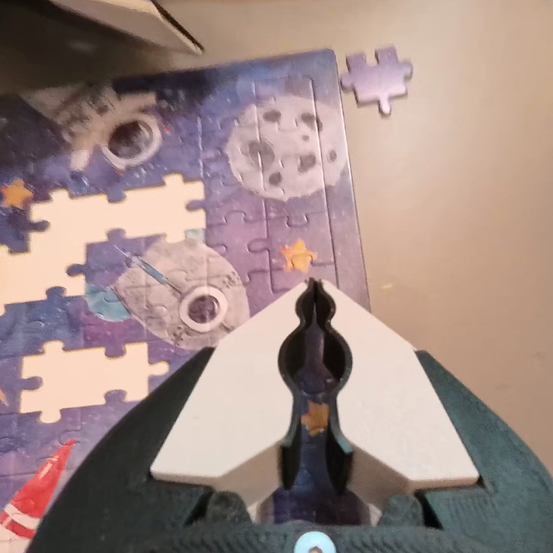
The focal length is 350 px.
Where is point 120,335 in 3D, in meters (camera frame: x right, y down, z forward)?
(-0.073, 0.030, 0.174)

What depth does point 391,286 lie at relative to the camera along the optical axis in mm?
158

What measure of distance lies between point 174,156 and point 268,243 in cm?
7.1

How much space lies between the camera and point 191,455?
6.6cm

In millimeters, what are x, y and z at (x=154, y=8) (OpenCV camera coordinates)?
(-52, -116, 176)

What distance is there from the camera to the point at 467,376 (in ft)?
0.461

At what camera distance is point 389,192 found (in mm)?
173

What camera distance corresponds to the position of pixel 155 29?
0.596ft

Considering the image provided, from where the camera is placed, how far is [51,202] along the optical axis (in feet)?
0.666

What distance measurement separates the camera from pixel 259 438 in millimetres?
68

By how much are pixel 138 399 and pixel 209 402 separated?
103 millimetres

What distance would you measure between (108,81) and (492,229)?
0.220 m

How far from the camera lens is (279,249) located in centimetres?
17.3

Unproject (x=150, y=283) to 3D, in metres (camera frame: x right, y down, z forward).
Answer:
(-0.060, 0.005, 0.180)

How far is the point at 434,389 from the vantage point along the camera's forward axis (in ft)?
0.248

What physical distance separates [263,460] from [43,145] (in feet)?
0.718
